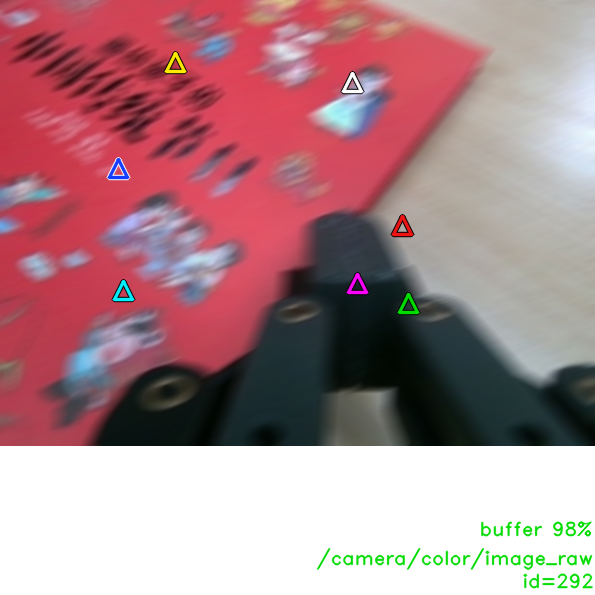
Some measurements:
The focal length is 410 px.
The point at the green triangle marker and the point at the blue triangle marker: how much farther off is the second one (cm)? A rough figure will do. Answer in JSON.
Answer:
{"value_cm": 5}
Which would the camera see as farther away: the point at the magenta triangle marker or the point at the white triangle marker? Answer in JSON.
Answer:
{"value": "point at the white triangle marker"}
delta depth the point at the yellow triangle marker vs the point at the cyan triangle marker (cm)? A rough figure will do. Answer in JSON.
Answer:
{"value_cm": 4}
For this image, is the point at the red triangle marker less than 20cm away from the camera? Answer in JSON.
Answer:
{"value": true}
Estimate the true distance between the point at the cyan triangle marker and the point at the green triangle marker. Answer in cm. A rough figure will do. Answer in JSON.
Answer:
{"value_cm": 7}
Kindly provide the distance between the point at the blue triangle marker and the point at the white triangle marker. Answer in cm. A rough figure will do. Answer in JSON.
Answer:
{"value_cm": 8}
